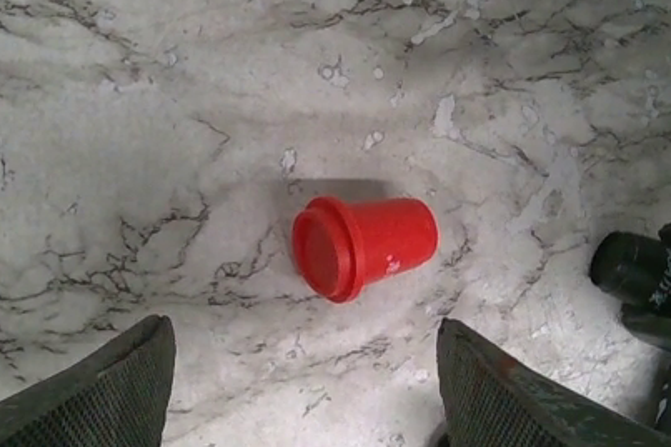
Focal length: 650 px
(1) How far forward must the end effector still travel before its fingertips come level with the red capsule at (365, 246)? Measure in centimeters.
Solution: The red capsule at (365, 246) is 5.4cm ahead.
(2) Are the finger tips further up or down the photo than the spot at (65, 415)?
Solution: In the photo, the finger tips appear further up.
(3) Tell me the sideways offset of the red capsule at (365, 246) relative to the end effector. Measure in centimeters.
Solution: Around 2.4cm right.
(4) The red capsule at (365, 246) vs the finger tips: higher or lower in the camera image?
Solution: The red capsule at (365, 246) is higher in the camera image.
